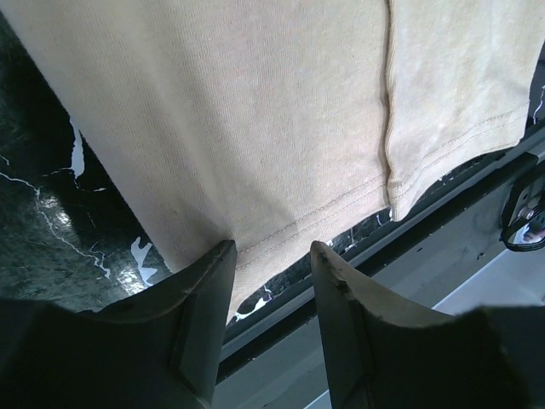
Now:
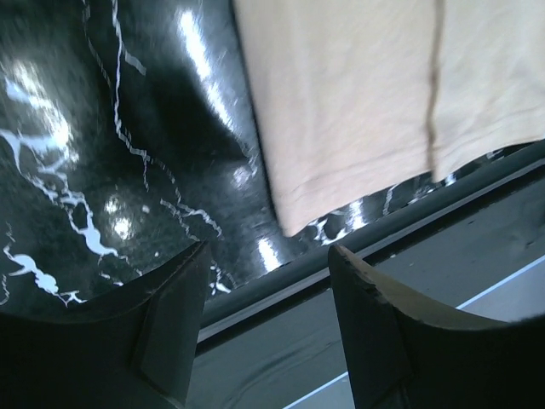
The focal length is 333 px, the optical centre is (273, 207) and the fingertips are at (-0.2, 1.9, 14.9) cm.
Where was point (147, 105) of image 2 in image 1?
out of view
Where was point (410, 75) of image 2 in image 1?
[354, 100]
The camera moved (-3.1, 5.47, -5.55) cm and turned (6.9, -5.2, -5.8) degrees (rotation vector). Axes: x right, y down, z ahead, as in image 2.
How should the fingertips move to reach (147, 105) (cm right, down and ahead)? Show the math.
Same point in image 1: out of view, so can't triangulate
Depth by eye ≈ 15.4 cm
Right of the camera = (x - centre x) * depth / focal length = (147 - 273) * 15.4 / 333 = -5.8 cm
Down from the camera = (y - centre y) * depth / focal length = (105 - 207) * 15.4 / 333 = -4.7 cm
Offset = (right, down, depth) - fingertips = (-5.8, -4.7, 15.4) - (-0.2, 1.9, 14.9) = (-5.6, -6.6, 0.5) cm
Between the fingers? no
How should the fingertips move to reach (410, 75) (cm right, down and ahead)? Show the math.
Same point in image 1: (354, 100)
Lens distortion: small
Corrected for the turn = (354, 100) rotated by (-6.9, 5.2, 5.8) degrees = (392, 151)
Parallax in y = 151 - 75 = 76 px
Pixels from centre = 151 - 207 = -56 px
Depth = (focal length * move down - pixels from centre * move ahead) / parallax = (333 * 5.47 - (-56) * (-5.55)) / 76 = (1821.51 - 310.8) / 76 = 1510.71 / 76 = 19.9 cm
Right of the camera ≈ 8.3 cm
Down from the camera ≈ -8.0 cm
Offset = (right, down, depth) - fingertips = (8.3, -8.0, 19.9) - (-0.2, 1.9, 14.9) = (8.5, -9.9, 5.0) cm
Between the fingers? no
